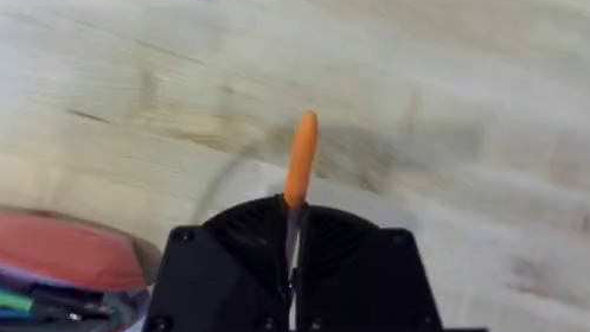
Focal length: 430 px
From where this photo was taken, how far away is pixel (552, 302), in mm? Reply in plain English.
From where the picture was taken, pixel (552, 302) is about 356 millimeters away.
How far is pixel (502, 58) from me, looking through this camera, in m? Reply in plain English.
Pixel (502, 58) sits 0.349 meters from the camera.
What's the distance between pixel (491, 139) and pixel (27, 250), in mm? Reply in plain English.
The vector from pixel (491, 139) to pixel (27, 250) has a length of 335 millimeters.
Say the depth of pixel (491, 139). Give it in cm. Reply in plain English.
Measured from the camera, pixel (491, 139) is 35.0 centimeters away.
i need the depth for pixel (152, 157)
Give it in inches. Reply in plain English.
From the lens, pixel (152, 157) is about 13.2 inches away.
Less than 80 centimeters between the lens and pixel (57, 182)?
yes
